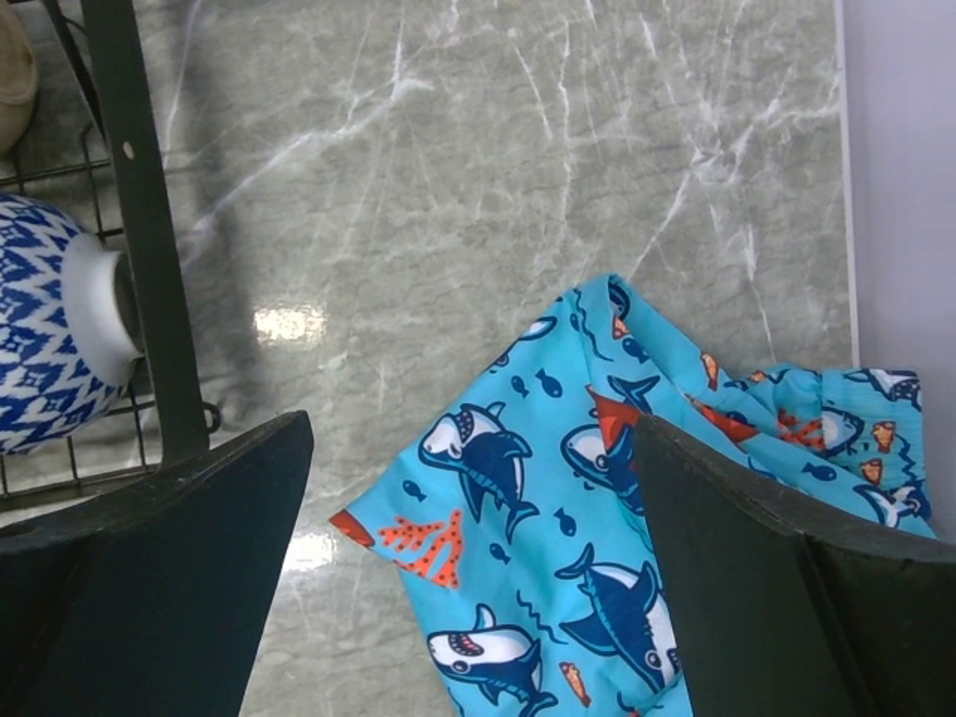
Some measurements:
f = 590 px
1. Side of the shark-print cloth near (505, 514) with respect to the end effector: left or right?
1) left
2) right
2
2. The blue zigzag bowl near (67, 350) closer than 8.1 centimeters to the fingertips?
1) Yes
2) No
2
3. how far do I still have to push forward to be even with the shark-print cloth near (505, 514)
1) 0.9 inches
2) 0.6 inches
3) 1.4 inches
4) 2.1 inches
4
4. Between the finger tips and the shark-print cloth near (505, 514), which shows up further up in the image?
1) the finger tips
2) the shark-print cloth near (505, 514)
1
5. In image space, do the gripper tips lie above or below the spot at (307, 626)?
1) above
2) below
1
